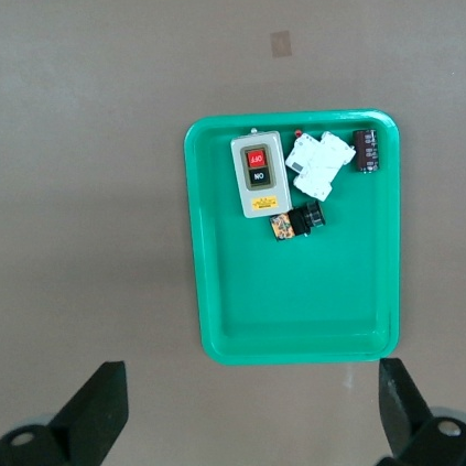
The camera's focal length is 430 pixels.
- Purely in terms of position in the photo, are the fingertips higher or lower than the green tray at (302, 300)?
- In the photo, the fingertips appear lower than the green tray at (302, 300).
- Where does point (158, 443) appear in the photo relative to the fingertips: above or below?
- Point (158, 443) appears below the fingertips in the photo.
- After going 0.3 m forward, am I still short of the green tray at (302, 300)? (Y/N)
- Y
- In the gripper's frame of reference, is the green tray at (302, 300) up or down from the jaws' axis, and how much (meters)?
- It's 0.103 m down.
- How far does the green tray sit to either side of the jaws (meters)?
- Around 0.037 m to the right.
